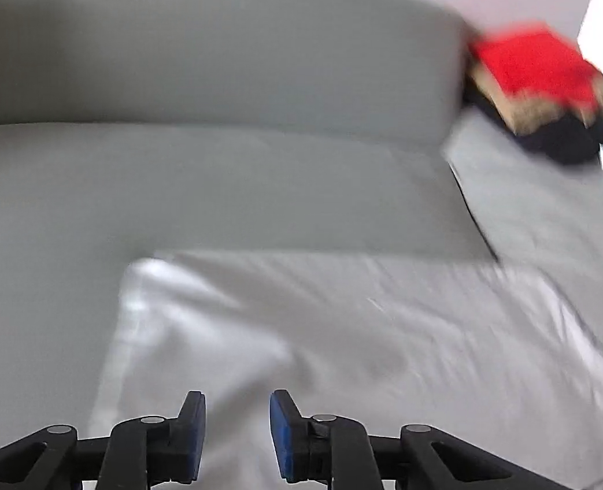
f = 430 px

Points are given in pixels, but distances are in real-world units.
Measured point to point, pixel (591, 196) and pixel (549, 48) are 269 millimeters apart.
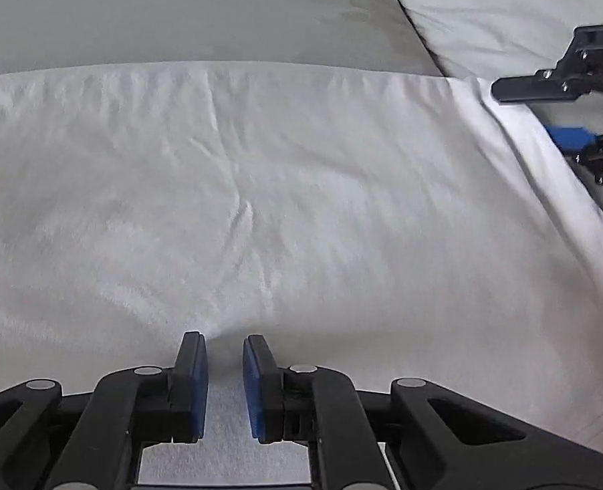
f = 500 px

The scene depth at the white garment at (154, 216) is 192 millimeters.
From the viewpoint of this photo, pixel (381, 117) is 274 millimeters away.
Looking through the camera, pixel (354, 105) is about 273 millimeters away.
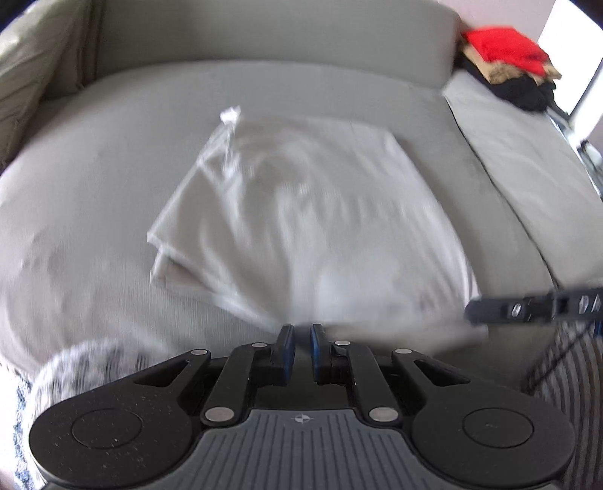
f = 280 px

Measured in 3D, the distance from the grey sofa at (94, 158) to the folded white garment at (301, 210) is 259 millimeters.
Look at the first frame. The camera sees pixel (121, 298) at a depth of 301 millimeters.
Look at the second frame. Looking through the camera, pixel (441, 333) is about 199 millimeters away.
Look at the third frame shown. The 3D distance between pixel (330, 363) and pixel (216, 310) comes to 99 millimeters.
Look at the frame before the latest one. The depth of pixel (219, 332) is 172 millimeters.
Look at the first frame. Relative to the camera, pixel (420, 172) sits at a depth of 589 millimeters.
